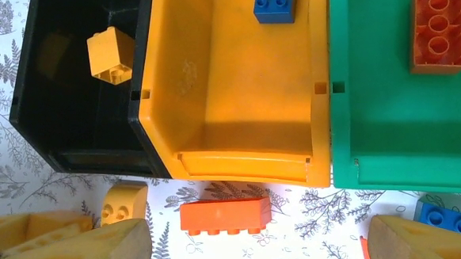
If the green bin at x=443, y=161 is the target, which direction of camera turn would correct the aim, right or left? right
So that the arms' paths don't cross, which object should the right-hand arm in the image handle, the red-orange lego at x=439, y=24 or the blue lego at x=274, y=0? the red-orange lego
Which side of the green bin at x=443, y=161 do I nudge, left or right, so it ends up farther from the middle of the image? left
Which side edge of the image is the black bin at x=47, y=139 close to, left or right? left
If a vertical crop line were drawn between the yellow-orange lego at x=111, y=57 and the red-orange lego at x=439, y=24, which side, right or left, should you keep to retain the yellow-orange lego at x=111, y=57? left
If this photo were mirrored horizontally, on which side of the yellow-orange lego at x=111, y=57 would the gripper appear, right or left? left
